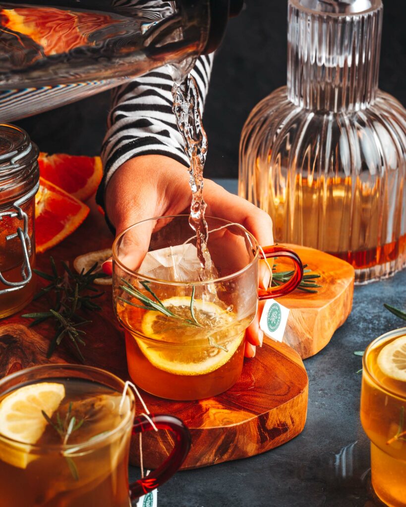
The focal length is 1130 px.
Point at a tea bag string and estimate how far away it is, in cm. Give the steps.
Position in the image: (144, 414)
Edge pixels: (128, 380), (143, 478)
Size in pixels = √((143 − 128)² + (478 − 380)²) = 99 px
Physical size ≈ 4.8 cm
Distance = focal length × physical size ÷ size in pixels = 1130 × 4.8 ÷ 99 = 54.8 cm
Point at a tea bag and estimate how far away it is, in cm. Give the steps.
Position in the image: (176, 265)
Edge pixels: (142, 262), (215, 268)
Size in pixels = √((215 − 142)² + (268 − 262)²) = 73 px
Physical size ≈ 4.5 cm
Distance = focal length × physical size ÷ size in pixels = 1130 × 4.5 ÷ 73 = 69.7 cm
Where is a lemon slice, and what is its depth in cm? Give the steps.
Position in the image: (201, 336)
Edge pixels: (135, 339), (243, 336)
Size in pixels = √((243 − 135)² + (339 − 336)²) = 108 px
Physical size ≈ 6.2 cm
Distance = focal length × physical size ÷ size in pixels = 1130 × 6.2 ÷ 108 = 64.9 cm
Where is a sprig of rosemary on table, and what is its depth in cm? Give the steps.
Position in the image: (67, 303)
Edge pixels: (49, 356), (67, 264)
Size in pixels = √((67 − 49)² + (356 − 264)²) = 94 px
Physical size ≈ 6.2 cm
Distance = focal length × physical size ÷ size in pixels = 1130 × 6.2 ÷ 94 = 74.5 cm
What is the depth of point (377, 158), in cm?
82.2
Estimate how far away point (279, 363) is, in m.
0.699
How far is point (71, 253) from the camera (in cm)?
82.1
